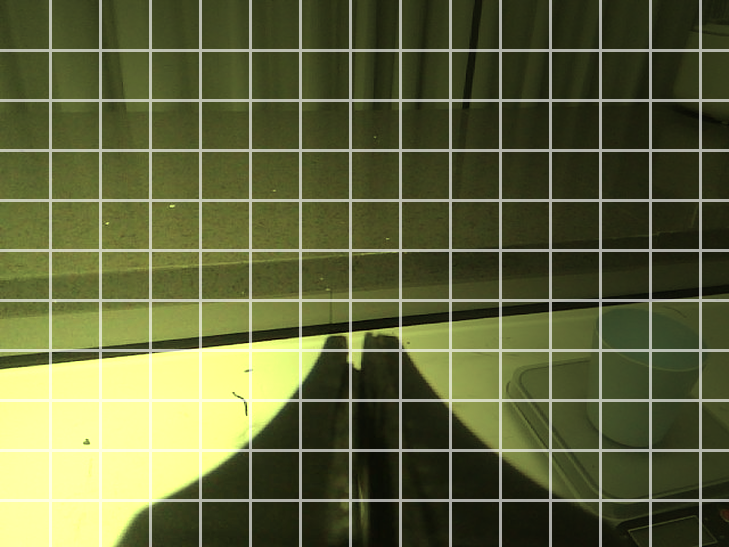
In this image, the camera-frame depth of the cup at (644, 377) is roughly thirty-eight centimetres.
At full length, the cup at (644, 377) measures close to ten centimetres.
